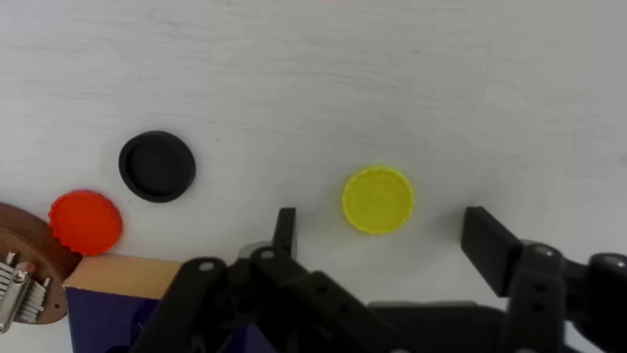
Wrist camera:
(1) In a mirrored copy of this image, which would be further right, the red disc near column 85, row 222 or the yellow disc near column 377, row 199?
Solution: the red disc
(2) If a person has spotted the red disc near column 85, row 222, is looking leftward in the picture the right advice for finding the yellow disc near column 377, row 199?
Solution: no
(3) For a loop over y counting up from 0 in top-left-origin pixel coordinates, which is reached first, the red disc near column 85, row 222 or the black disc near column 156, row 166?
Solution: the black disc
